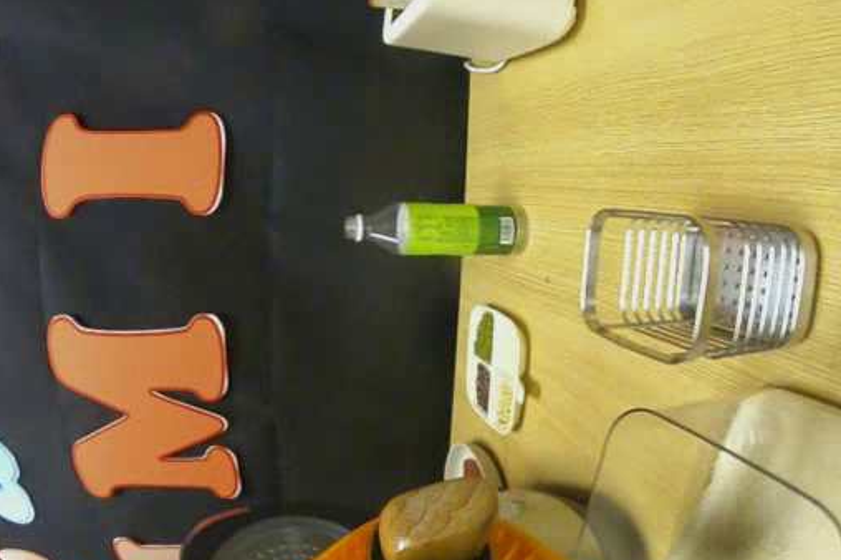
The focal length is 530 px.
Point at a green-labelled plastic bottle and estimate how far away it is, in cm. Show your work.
Location: (414, 227)
Edge pixels: (345, 226), (523, 232)
Span in pixels = √((523 - 345)² + (232 - 226)²) = 178 px
Actual span ≈ 19.5 cm
Distance from the camera = focal length × actual span / span in pixels = 530 × 19.5 / 178 = 58.1 cm
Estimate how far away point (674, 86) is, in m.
0.340
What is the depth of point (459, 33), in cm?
46.3
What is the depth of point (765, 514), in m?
0.230
